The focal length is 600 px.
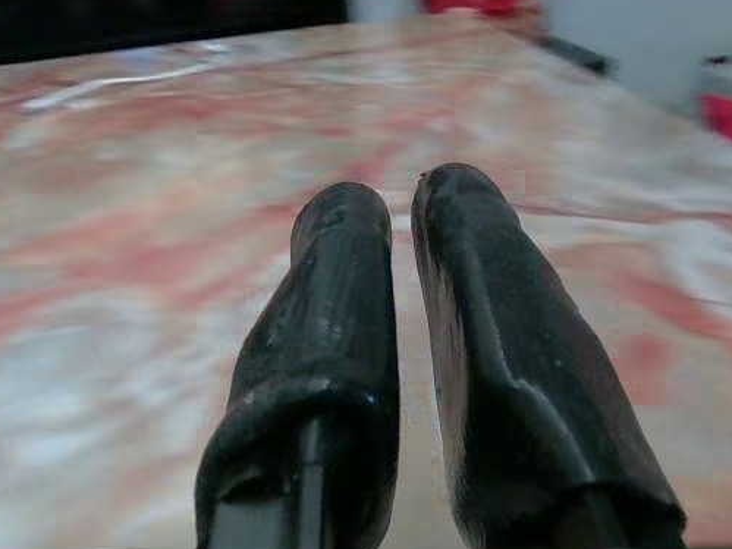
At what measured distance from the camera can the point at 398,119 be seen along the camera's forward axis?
44.4 centimetres

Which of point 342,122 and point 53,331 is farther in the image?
point 342,122

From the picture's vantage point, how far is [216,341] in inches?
9.73

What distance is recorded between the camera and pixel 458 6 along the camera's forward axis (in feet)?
3.568

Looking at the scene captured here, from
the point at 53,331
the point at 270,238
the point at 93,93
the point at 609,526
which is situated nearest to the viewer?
the point at 609,526

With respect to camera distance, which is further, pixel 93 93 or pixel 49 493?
pixel 93 93

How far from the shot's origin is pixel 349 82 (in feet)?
1.746

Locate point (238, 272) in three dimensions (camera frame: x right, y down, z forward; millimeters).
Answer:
(-62, -1, 288)

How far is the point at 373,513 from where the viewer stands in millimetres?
76

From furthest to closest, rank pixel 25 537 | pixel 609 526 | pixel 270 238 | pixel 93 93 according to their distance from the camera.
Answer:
pixel 93 93 > pixel 270 238 > pixel 25 537 > pixel 609 526

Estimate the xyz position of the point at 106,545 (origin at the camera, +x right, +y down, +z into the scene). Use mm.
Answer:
(-75, 79, 175)

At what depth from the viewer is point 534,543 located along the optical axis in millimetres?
72

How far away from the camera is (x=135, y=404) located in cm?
22.1

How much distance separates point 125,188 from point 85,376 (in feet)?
0.580

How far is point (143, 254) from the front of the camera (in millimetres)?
309

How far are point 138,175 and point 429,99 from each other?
23.3 cm

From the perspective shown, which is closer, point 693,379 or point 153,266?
point 693,379

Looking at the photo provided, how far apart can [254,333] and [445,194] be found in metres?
0.036

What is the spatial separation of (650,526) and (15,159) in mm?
487

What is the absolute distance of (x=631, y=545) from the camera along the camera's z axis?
0.063 metres

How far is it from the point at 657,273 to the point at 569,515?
0.753ft

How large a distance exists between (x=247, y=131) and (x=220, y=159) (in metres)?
0.052

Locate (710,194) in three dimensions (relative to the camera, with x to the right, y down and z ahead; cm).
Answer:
(19.5, -4.5, 32.3)
